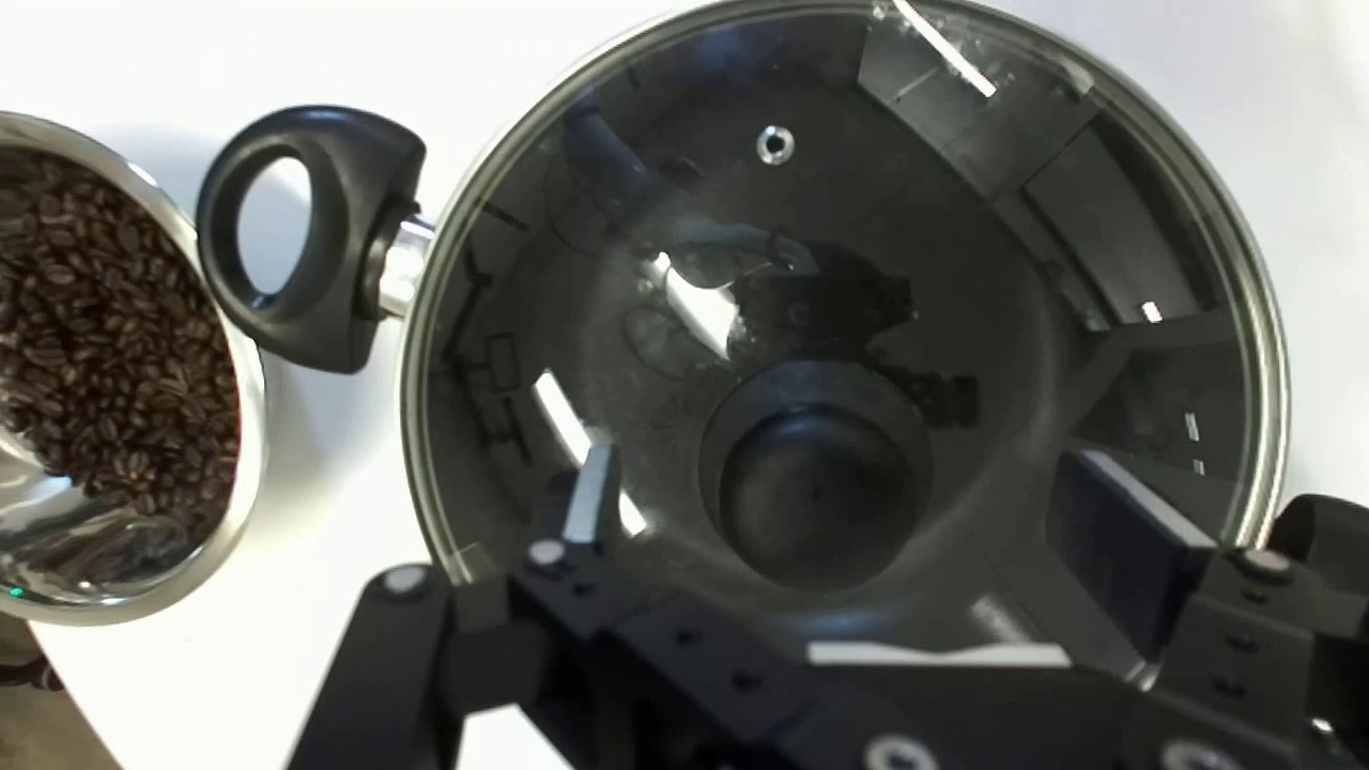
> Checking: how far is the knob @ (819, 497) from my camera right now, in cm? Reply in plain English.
The knob @ (819, 497) lies at roughly 17.5 cm from the camera.
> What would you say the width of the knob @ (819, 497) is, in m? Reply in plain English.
The width across the knob @ (819, 497) works out to 0.055 m.
